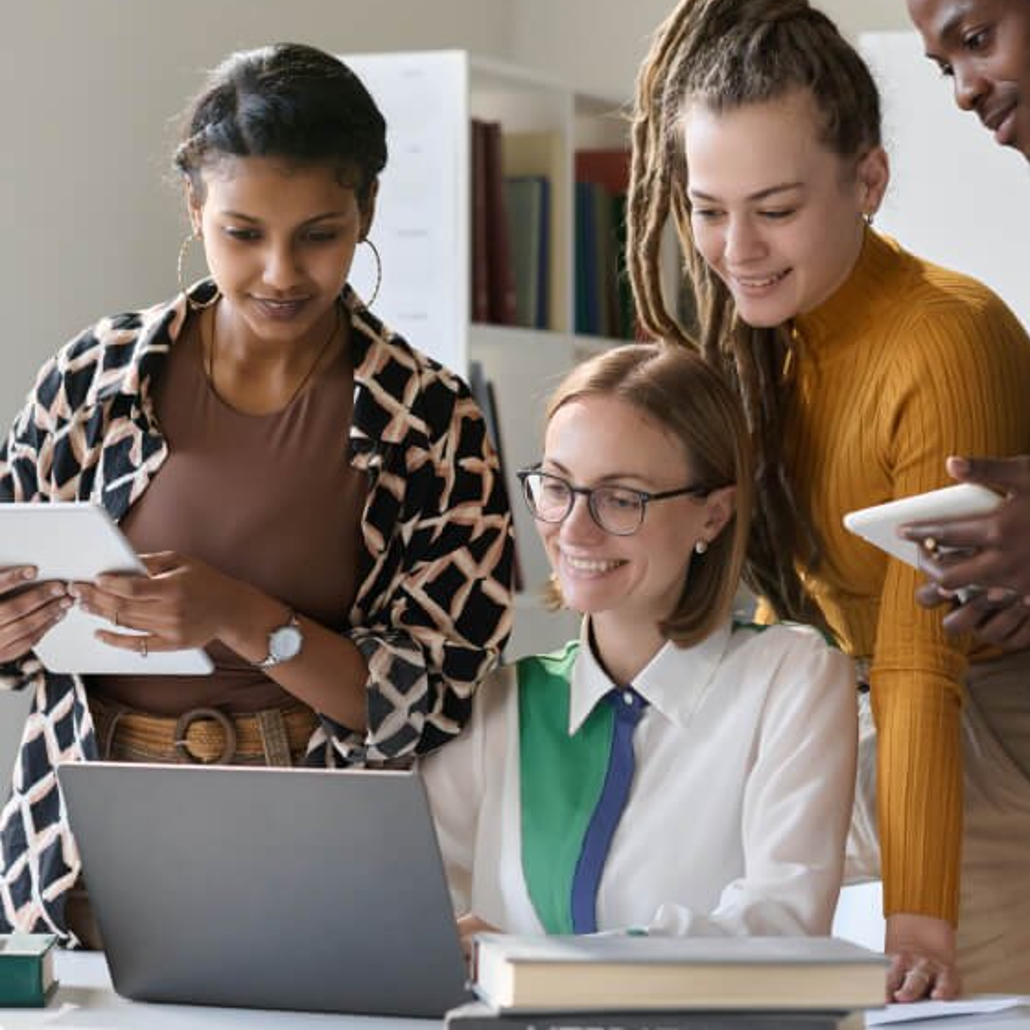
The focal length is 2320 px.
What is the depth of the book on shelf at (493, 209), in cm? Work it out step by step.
Edges: (488, 121), (493, 324)
Physical size: about 37.4 cm
Apparent size = sqrt((493 - 488)^2 + (324 - 121)^2) = 203 px
Distance from the camera = focal length * physical size / apparent size = 2320 * 37.4 / 203 = 427.4 cm
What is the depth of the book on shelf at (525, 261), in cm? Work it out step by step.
Edges: (528, 175), (527, 326)
Physical size: about 28.9 cm
Apparent size = sqrt((528 - 527)^2 + (326 - 175)^2) = 151 px
Distance from the camera = focal length * physical size / apparent size = 2320 * 28.9 / 151 = 444.0 cm
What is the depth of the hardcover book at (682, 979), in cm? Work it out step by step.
Edges: (474, 974), (884, 974)
Physical size: about 25.4 cm
Apparent size = 884 - 474 = 410 px
Distance from the camera = focal length * physical size / apparent size = 2320 * 25.4 / 410 = 143.7 cm
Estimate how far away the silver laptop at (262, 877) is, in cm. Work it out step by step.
Edges: (81, 879), (448, 887)
Physical size: about 26.6 cm
Apparent size = sqrt((448 - 81)^2 + (887 - 879)^2) = 367 px
Distance from the camera = focal length * physical size / apparent size = 2320 * 26.6 / 367 = 168.2 cm
